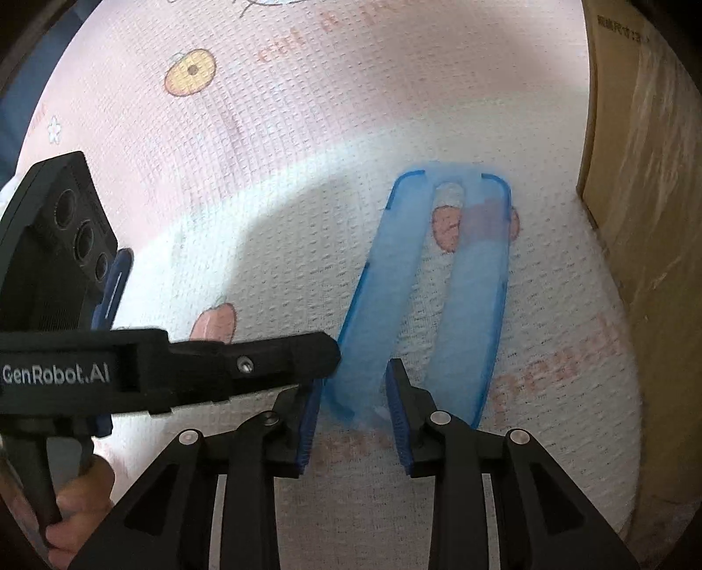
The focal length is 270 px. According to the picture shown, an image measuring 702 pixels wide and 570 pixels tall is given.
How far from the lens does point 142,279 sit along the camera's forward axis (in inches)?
12.21

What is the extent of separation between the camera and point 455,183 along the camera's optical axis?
175 millimetres

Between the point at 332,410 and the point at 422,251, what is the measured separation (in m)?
0.112

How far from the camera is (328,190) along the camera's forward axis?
0.225 m

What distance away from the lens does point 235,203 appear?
0.275 metres

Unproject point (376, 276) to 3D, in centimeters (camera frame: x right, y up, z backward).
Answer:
(1.5, 1.3, -17.1)

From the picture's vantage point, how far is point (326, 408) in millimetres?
147

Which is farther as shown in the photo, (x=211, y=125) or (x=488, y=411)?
(x=211, y=125)

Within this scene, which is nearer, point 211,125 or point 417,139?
point 417,139

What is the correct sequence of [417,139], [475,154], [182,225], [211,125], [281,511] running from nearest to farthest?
[281,511] → [475,154] → [417,139] → [211,125] → [182,225]

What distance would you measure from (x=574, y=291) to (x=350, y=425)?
0.486 feet

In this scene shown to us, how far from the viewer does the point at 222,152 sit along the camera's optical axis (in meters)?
0.261

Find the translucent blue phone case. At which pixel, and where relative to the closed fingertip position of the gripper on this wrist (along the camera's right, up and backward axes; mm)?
(390,285), offset (23, 43, -36)

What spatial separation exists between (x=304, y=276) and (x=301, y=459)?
5.68 inches

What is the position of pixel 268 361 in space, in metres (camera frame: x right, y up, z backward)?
(-0.029, -0.023, -0.089)

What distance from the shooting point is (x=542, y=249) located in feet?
0.431

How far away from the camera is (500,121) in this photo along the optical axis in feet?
0.606

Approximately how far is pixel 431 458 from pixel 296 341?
62 millimetres
